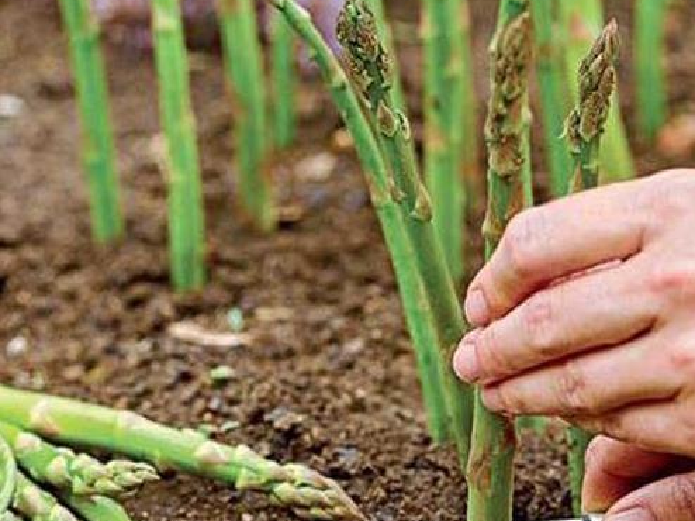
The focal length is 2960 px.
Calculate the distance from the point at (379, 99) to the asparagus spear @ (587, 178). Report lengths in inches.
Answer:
About 3.7 in apart.
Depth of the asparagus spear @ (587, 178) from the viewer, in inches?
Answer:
It's about 47.6 in away.
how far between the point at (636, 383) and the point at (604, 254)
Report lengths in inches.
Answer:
About 2.0 in apart.
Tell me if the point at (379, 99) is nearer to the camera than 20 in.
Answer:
no
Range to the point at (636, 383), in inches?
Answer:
It's about 42.5 in away.
